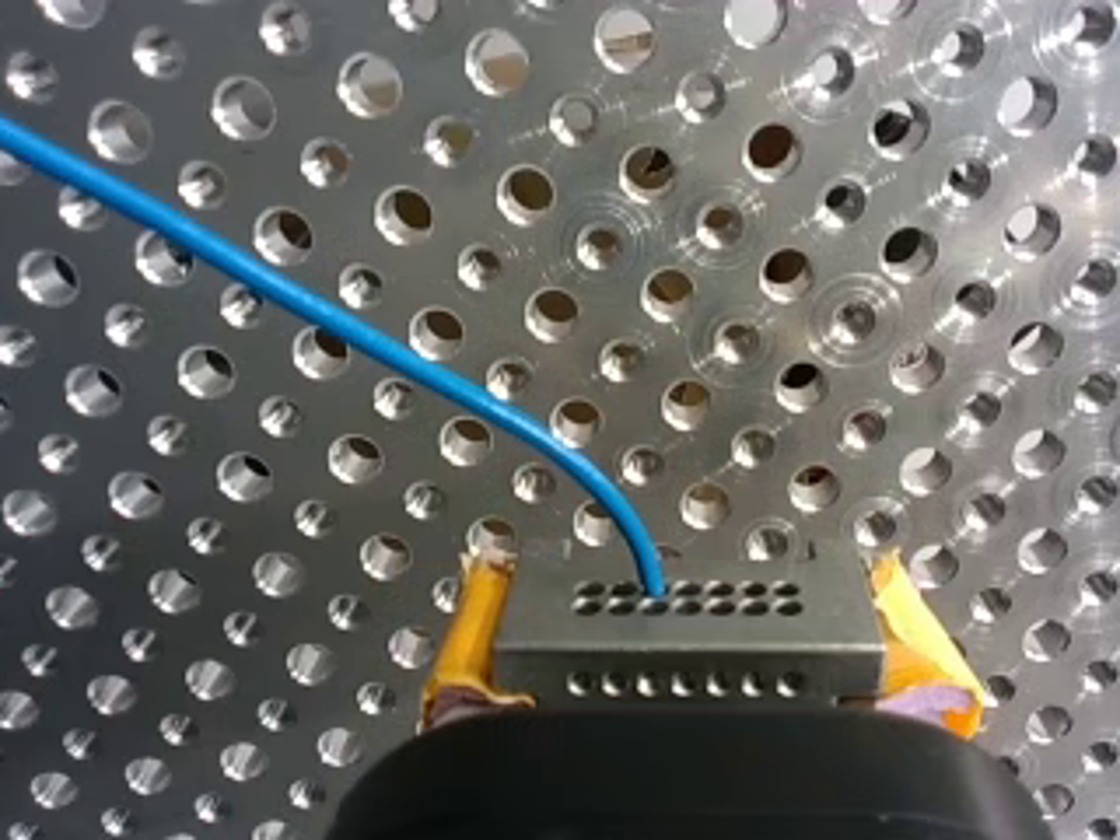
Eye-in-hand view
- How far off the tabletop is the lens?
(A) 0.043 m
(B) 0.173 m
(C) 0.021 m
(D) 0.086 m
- B
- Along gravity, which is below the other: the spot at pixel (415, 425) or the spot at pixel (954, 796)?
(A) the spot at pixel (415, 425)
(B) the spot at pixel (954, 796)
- A
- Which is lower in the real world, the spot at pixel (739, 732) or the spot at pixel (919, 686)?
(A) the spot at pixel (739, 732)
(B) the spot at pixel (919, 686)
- B
